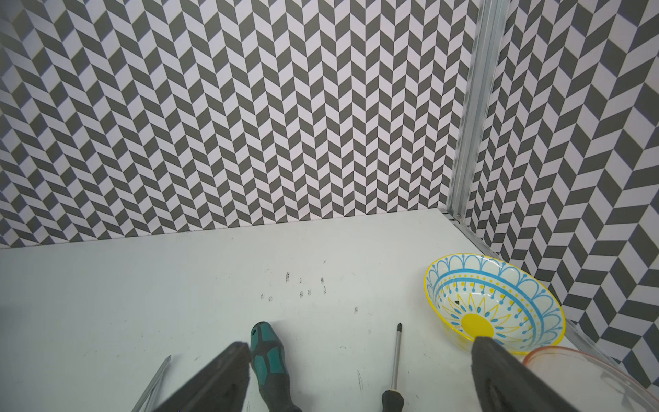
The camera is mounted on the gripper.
**Question:** Give me the side offset to the patterned bowl near (495, 306), measured from the fingertips. (in millimetres) Answer in JSON. Positive means left.
**Answer:** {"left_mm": -165}

**Question:** Please say if the black-handled screwdriver near (396, 356) is on the left or right of the tool. Answer in JSON.
**Answer:** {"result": "right"}

**Question:** For the gripper to line up with the black-handled screwdriver near (396, 356), what vertical move in the end effector's frame is needed? (in millimetres) Answer in JSON. Use signs: + is up.
**Answer:** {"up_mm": -133}

**Question:** How far does the TCP still need to travel forward to reach the level of the patterned bowl near (495, 306)? (in millimetres) Answer in JSON.
**Answer:** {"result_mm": 130}

**Question:** How far in front of the tool tip does the black-handled screwdriver near (396, 356) sit along the approach axis, ignoring sideways offset? (in millimetres) Answer in JSON.
**Answer:** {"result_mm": 85}

